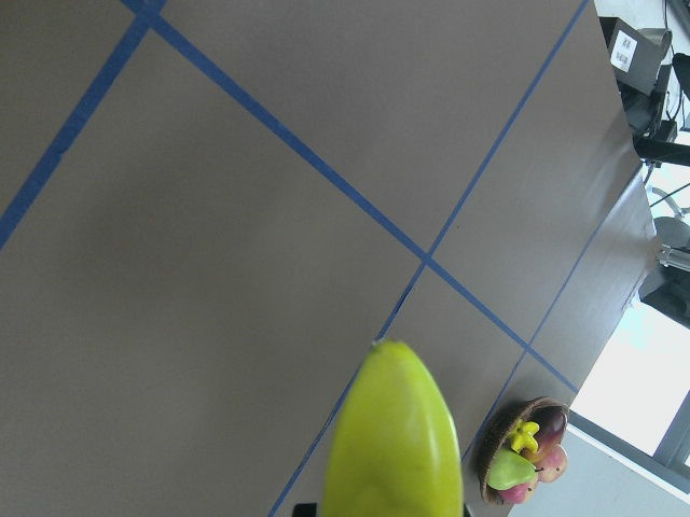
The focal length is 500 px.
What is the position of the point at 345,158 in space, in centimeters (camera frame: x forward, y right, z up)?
(46.5, 0.1, 9.5)

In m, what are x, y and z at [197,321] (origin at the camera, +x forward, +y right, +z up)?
(0.424, -0.125, -0.052)

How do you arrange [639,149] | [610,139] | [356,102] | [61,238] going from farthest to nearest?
[639,149] → [610,139] → [356,102] → [61,238]

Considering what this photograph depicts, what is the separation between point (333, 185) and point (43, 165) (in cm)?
23.7

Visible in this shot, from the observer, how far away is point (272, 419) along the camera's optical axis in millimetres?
528

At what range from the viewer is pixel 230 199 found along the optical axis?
40.3 centimetres

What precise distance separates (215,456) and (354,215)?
10.80 inches

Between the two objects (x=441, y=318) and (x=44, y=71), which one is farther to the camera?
(x=441, y=318)

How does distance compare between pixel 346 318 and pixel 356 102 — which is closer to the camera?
pixel 356 102

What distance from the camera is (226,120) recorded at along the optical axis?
37.7cm

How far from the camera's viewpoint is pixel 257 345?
0.477 m

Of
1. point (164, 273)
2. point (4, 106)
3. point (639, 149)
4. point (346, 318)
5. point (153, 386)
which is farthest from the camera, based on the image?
point (639, 149)

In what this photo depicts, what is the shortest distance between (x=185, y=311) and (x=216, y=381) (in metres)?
0.085

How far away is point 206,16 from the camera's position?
1.115ft

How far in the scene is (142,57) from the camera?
0.324m

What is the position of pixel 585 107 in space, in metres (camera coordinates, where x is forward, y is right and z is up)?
(0.721, 0.348, 0.222)

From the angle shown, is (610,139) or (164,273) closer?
(164,273)

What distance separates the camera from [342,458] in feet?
0.739

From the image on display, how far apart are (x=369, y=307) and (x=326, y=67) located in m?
0.265

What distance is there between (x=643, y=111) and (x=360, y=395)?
3.445 feet

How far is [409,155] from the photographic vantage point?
20.39 inches

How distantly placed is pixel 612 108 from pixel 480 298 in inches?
14.63

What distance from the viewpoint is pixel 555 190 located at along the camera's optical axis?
2.464 ft
